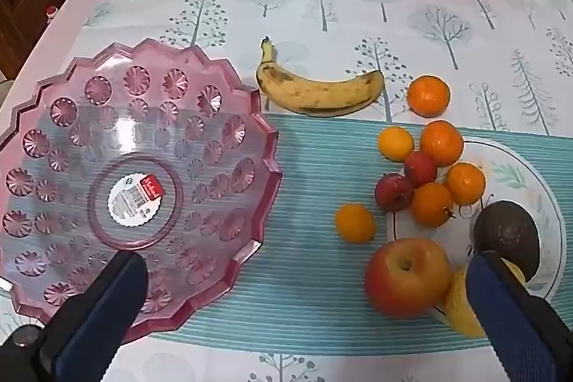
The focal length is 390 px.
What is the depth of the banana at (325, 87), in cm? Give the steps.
Real size: about 12.5 cm
Edge pixels: (257, 67), (372, 102)
Apparent size = sqrt((372 - 257)^2 + (102 - 67)^2) = 120 px
Distance from the camera = focal length * real size / apparent size = 390 * 12.5 / 120 = 40.6 cm
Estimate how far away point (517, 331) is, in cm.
7.5
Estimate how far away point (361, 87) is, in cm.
38.8
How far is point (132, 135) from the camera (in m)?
0.36
